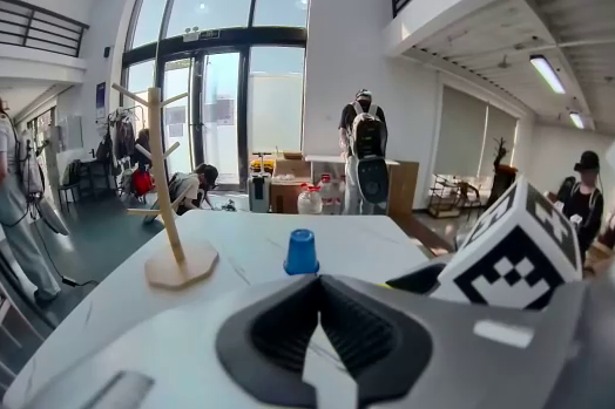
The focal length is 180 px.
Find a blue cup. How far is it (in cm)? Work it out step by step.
Location: (303, 252)
Edge pixels: (286, 252), (316, 252)
Apparent size = 316 - 286 = 30 px
Real size: about 5.4 cm
Depth = focal length * real size / apparent size = 180 * 5.4 / 30 = 32.4 cm
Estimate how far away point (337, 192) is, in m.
2.23
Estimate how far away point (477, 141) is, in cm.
287.9
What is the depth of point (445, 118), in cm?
265.2
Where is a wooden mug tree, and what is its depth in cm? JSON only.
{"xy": [175, 261], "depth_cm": 28.6}
